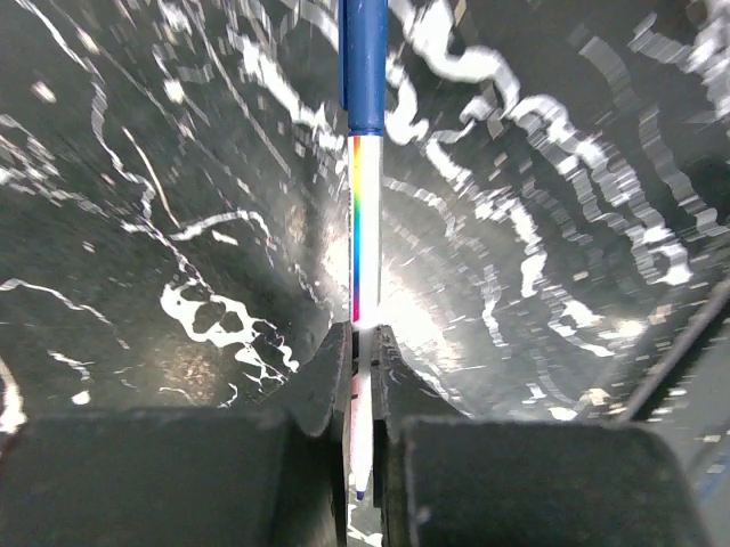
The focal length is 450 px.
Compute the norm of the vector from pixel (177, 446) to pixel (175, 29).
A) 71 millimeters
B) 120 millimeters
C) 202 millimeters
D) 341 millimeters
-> C
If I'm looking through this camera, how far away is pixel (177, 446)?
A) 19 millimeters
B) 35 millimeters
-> B
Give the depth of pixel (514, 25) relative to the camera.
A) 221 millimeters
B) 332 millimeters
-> A
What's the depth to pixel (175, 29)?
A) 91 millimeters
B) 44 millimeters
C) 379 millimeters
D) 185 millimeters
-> D
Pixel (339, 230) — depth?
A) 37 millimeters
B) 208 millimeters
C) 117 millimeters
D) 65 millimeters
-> B
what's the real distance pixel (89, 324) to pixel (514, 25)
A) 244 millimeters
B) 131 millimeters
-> A
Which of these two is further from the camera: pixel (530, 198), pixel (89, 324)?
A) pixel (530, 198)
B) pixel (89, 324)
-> A
